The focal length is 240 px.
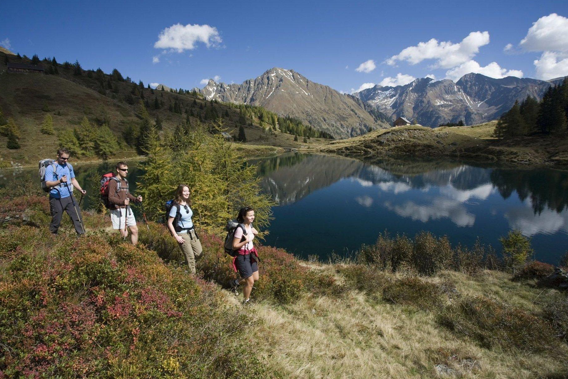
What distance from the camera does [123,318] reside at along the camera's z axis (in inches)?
145

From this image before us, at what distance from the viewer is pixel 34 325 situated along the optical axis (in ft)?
9.85

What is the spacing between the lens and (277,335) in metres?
5.60

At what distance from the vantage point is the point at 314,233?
87.6ft

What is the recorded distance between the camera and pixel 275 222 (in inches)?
1197

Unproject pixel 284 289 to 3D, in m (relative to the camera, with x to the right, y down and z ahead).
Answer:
(0.00, 3.22, 7.86)

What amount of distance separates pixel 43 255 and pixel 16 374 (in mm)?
2772

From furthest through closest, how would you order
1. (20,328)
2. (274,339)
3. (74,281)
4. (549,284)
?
(549,284)
(274,339)
(74,281)
(20,328)

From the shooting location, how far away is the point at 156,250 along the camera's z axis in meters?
8.55

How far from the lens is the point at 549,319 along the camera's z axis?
7921mm

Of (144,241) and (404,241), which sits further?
(404,241)

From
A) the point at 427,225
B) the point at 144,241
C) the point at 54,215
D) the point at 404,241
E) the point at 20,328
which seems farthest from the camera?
the point at 427,225

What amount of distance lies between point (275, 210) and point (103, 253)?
1201 inches

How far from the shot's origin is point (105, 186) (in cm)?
740

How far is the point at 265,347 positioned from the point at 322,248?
735 inches

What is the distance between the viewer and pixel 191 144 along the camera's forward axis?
2036cm

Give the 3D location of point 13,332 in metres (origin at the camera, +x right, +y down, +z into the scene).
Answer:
(-3.23, 1.71, 2.82)

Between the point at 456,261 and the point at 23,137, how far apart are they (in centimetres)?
10246

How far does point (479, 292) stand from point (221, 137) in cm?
1838

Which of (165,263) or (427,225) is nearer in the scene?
(165,263)

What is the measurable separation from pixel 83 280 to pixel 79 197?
33907 millimetres

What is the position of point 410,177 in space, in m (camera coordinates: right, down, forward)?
(29.99, -2.78, 59.13)
